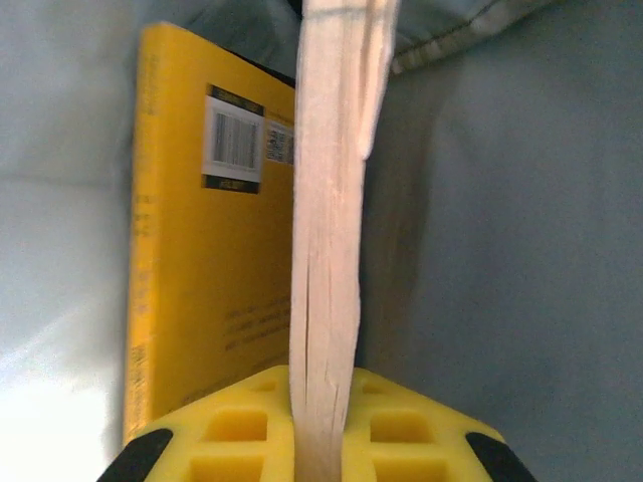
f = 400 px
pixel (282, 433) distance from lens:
6 centimeters
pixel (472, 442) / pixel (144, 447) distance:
5 centimeters
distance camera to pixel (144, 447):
6 centimeters
